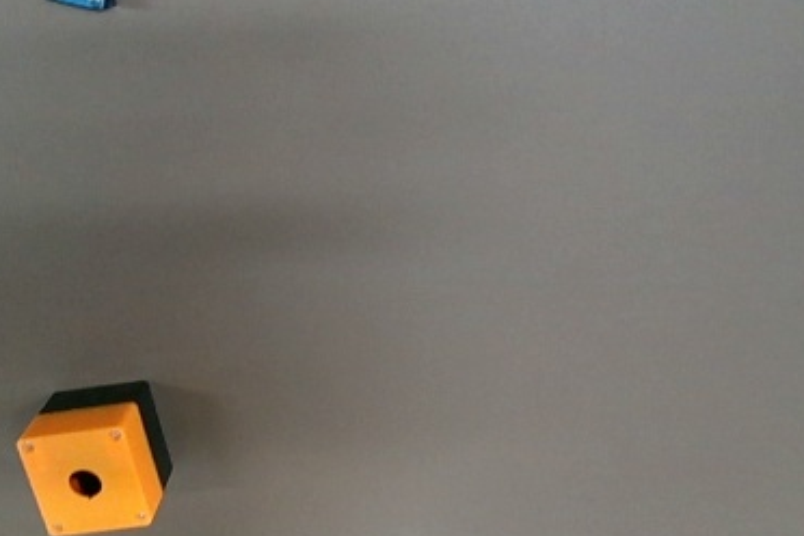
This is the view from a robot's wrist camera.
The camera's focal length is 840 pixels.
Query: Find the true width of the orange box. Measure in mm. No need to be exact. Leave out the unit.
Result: 96
